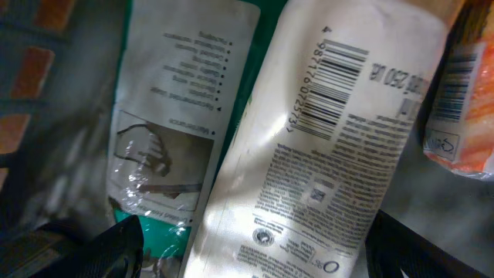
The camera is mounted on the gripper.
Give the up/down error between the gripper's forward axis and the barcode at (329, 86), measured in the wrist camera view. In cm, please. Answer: 5 cm up.
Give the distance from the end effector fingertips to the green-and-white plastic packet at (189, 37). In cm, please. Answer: 9 cm.
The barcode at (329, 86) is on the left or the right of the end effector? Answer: Right.
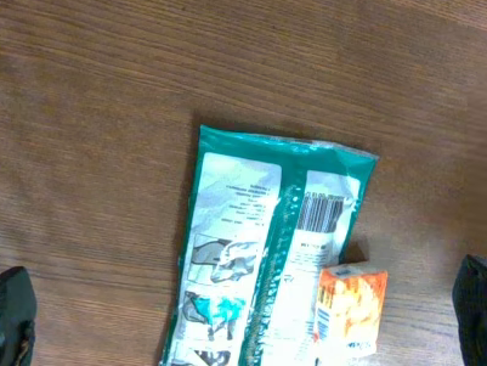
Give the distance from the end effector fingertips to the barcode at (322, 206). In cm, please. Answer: 22 cm.
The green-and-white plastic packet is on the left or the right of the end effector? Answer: Right.
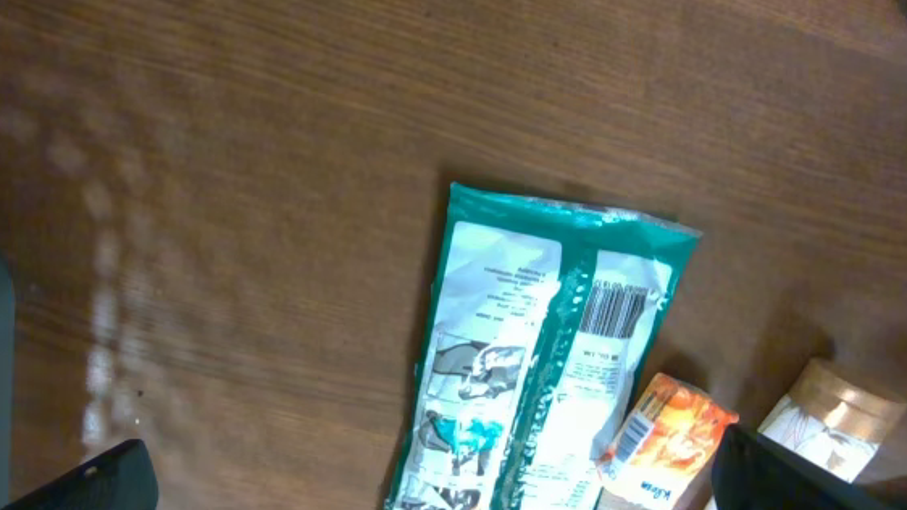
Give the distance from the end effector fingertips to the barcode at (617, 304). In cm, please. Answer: 22 cm.
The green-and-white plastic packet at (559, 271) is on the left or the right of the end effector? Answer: Right.
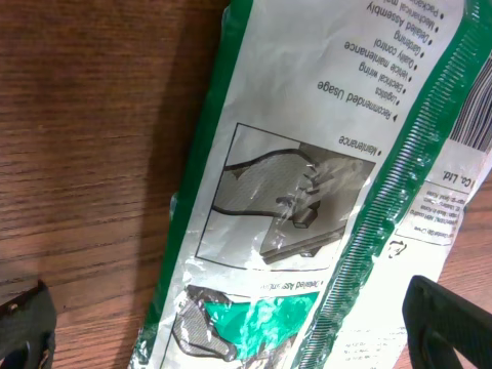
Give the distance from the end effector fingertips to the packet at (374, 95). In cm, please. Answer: 7 cm.
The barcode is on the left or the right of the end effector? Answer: Right.
